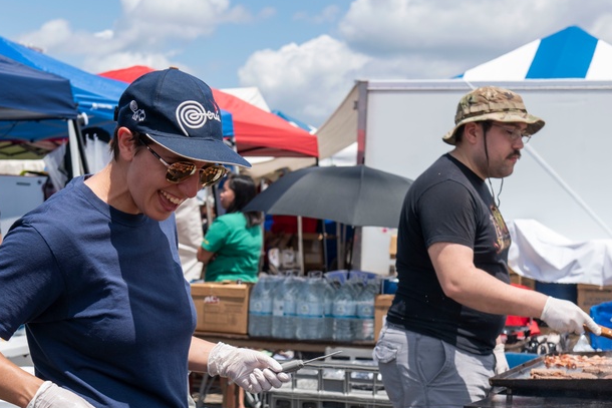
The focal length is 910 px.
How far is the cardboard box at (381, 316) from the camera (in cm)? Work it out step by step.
Edge pixels: (392, 294), (375, 339)
Real size ≈ 36.1 cm
Size in pixels = sqrt((392 - 375)^2 + (339 - 294)^2) = 48 px
Depth = focal length * real size / size in pixels = 910 * 36.1 / 48 = 684.4 cm
